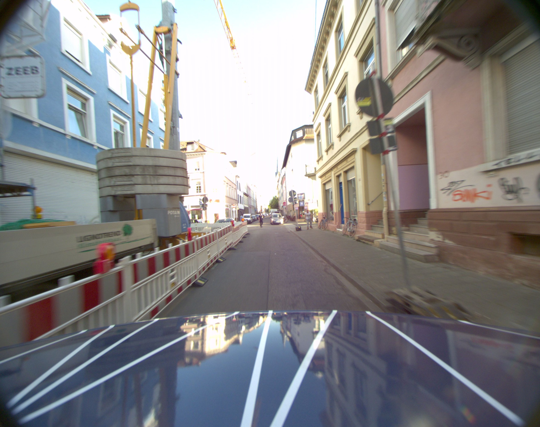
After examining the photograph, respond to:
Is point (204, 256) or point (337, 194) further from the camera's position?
point (337, 194)

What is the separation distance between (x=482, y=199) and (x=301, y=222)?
25025mm

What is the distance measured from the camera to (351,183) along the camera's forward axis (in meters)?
10.2

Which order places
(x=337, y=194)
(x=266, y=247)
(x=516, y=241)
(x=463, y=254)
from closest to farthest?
1. (x=516, y=241)
2. (x=463, y=254)
3. (x=266, y=247)
4. (x=337, y=194)

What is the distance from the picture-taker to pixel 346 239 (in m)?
9.40

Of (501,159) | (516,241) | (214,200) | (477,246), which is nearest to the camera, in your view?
(516,241)

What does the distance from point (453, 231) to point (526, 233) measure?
118 cm

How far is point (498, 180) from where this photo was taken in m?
3.24

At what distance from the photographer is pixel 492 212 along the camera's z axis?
132 inches

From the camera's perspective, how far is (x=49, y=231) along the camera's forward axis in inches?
143

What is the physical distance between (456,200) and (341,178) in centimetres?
683

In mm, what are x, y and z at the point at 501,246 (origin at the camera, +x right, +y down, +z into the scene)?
(3886, 516, 3190)

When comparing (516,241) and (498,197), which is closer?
(516,241)

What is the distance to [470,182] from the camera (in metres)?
3.71

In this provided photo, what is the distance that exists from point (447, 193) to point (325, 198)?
10.2m

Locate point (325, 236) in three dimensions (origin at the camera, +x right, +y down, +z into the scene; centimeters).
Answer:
(317, 123, 1100)

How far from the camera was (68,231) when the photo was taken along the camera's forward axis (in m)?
3.99

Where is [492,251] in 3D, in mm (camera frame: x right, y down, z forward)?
(3908, 639, 3340)

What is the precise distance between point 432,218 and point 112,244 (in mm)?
6702

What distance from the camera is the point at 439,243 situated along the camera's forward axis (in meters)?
4.40

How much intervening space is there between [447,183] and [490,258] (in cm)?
169

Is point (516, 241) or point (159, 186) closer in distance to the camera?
point (516, 241)

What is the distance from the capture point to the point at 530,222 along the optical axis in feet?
9.26
